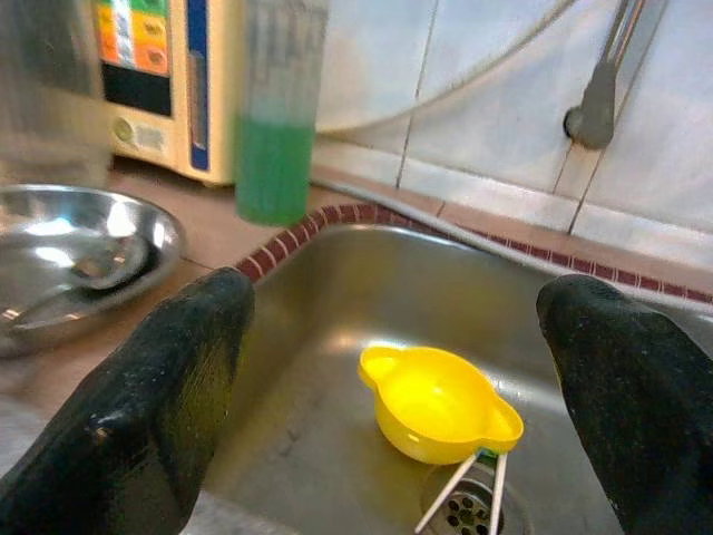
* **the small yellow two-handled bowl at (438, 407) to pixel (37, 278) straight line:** 30.2 cm
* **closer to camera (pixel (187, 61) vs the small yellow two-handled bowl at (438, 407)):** pixel (187, 61)
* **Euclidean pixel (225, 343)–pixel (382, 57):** 43.5 cm
